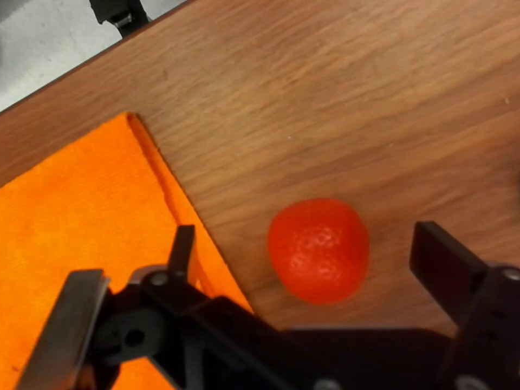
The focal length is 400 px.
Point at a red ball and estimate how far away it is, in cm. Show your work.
Position in the image: (317, 231)
Edge pixels: (318, 198), (318, 303)
Span in the image = 303 - 198 = 105 px
True span ≈ 4.4 cm
Depth = focal length * true span / span in the image = 400 * 4.4 / 105 = 16.8 cm
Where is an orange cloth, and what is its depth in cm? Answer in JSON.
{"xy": [89, 213], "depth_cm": 20.4}
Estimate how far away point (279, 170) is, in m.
0.193
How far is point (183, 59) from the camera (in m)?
0.197
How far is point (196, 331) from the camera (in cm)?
9.0
